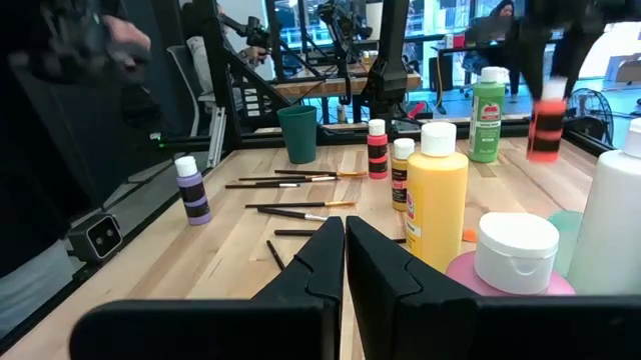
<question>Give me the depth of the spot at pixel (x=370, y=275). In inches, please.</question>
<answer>3.0</answer>
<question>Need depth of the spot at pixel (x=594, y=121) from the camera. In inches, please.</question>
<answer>25.4</answer>
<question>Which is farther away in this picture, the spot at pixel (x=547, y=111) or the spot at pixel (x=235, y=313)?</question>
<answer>spot at pixel (x=547, y=111)</answer>
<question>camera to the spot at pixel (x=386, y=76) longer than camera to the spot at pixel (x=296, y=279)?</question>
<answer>Yes</answer>
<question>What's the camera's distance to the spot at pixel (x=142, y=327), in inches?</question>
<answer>1.3</answer>
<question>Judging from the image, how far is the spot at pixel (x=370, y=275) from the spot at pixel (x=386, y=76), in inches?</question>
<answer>25.6</answer>
